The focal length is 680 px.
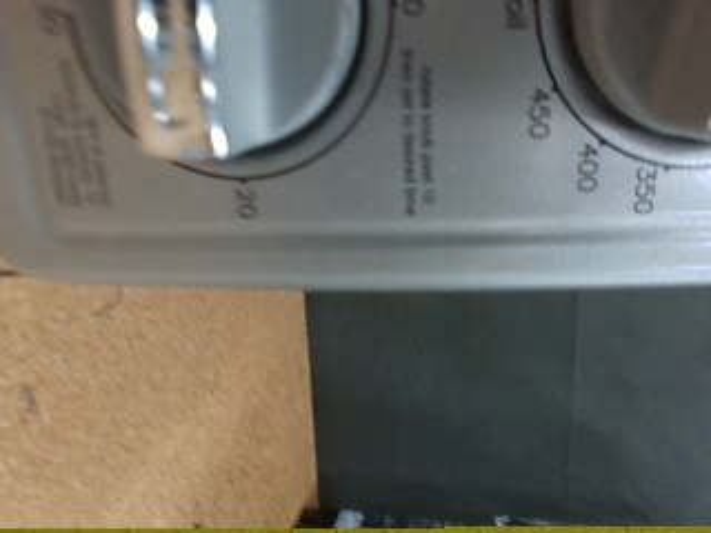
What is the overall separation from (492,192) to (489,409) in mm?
427

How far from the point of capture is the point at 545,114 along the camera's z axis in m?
0.089

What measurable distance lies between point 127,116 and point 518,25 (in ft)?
0.177

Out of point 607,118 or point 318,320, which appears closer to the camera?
point 607,118

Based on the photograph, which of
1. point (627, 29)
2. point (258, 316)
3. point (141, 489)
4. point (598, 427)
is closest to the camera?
point (627, 29)

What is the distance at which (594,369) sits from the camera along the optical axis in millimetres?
464

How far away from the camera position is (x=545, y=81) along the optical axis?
8.8 centimetres

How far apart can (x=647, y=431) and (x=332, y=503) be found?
253mm

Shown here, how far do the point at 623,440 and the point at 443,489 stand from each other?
14.1 centimetres

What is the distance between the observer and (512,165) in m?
0.091

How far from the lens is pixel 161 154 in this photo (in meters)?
0.077

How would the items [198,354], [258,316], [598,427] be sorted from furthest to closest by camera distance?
[598,427] > [258,316] > [198,354]

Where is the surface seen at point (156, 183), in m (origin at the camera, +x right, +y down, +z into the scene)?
(-0.030, -0.012, 0.098)

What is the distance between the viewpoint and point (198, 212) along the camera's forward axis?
9.8 centimetres

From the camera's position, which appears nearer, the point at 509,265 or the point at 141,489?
the point at 509,265

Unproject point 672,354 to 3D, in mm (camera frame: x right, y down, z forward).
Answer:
(200, 59, 447)

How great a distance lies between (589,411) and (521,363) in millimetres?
59

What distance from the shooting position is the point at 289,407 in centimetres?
48.0

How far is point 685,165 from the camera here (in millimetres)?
90

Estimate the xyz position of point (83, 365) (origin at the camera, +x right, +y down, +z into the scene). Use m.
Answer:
(-0.103, 0.037, 0.249)

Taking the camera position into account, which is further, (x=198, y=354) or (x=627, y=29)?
(x=198, y=354)

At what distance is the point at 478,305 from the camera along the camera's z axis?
471 millimetres

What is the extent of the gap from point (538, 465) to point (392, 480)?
0.115m
